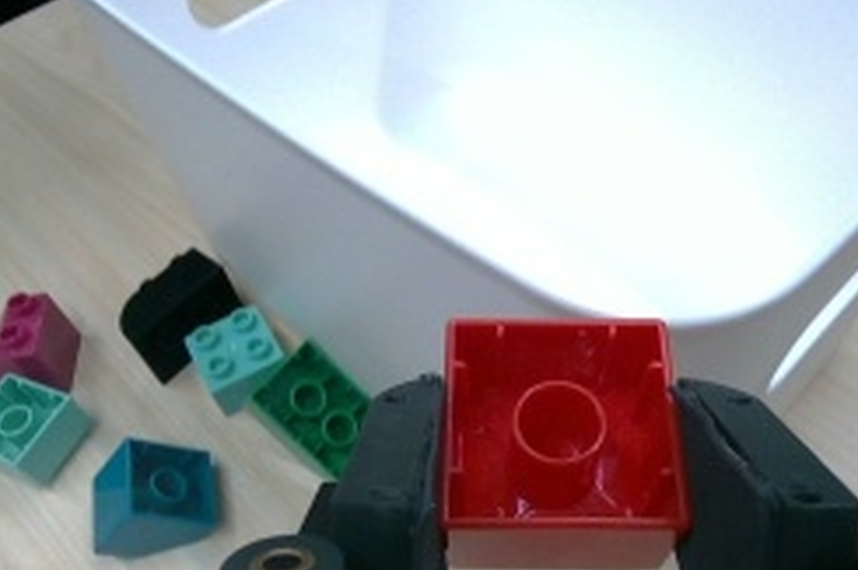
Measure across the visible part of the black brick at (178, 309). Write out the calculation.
Actual size ≈ 4.8 cm
Edge pixels: (137, 352), (223, 265)
Size in the image = sqrt((223 - 137)^2 + (352 - 265)^2) = 122 px
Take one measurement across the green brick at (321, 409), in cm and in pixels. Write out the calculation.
Actual size ≈ 3.0 cm
Edge pixels: (292, 439), (349, 382)
Size in the image = sqrt((349 - 292)^2 + (439 - 382)^2) = 81 px
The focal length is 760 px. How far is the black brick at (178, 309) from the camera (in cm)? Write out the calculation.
Distance = focal length * actual size / size in the image = 760 * 4.8 / 122 = 29.9 cm
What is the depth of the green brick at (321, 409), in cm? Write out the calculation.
Distance = focal length * actual size / size in the image = 760 * 3.0 / 81 = 28.1 cm
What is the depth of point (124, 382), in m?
0.317
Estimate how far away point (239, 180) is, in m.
0.218
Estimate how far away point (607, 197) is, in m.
0.350
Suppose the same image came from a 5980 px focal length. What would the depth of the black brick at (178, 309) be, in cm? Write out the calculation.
Distance = focal length * actual size / size in the image = 5980 * 4.8 / 122 = 235.3 cm
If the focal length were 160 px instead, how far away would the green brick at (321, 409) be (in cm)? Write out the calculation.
Distance = focal length * actual size / size in the image = 160 * 3.0 / 81 = 5.9 cm
